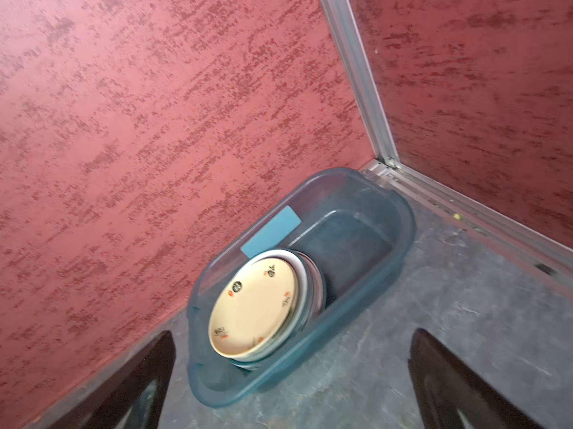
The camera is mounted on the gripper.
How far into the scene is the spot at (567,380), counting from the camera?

208 mm.

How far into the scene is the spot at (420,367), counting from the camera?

82 mm.

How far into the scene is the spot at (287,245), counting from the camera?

498 mm.

